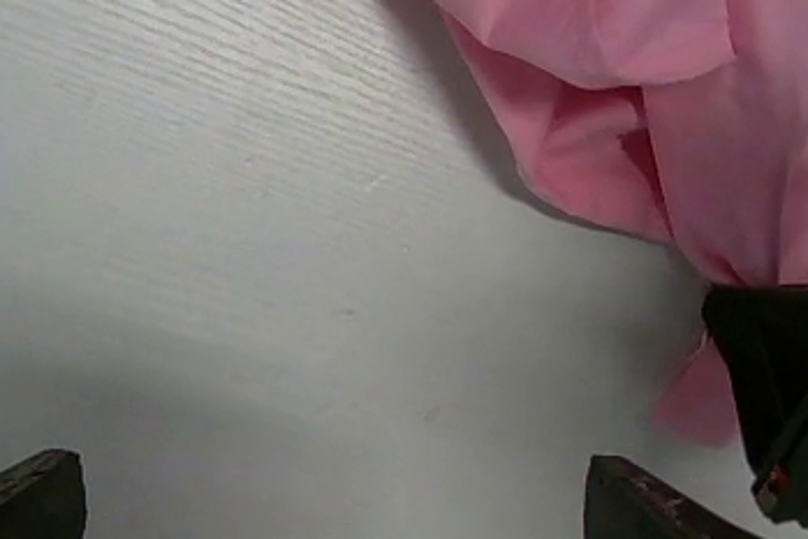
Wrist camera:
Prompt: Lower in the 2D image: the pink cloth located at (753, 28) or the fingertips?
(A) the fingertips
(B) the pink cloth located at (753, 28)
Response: (A) the fingertips

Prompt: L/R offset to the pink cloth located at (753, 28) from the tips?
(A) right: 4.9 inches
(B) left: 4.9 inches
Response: (A) right: 4.9 inches

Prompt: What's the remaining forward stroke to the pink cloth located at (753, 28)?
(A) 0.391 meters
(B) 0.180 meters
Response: (B) 0.180 meters

